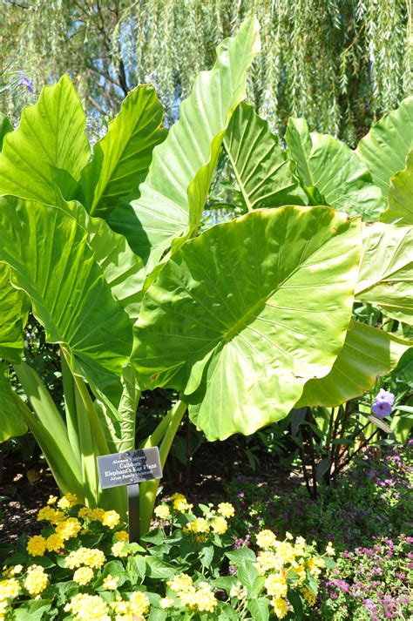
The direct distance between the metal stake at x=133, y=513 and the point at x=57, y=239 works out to 0.55 meters.
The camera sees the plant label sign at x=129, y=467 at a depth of 1.59 meters.
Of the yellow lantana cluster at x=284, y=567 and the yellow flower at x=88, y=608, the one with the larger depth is the yellow lantana cluster.
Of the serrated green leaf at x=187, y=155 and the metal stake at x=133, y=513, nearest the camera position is the metal stake.
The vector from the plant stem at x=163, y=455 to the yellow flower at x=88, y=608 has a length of 0.45 meters.
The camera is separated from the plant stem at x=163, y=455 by 1.79 meters.
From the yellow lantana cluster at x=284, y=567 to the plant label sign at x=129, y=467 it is 0.36 meters.
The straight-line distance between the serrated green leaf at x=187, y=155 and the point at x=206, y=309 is 0.47 meters.
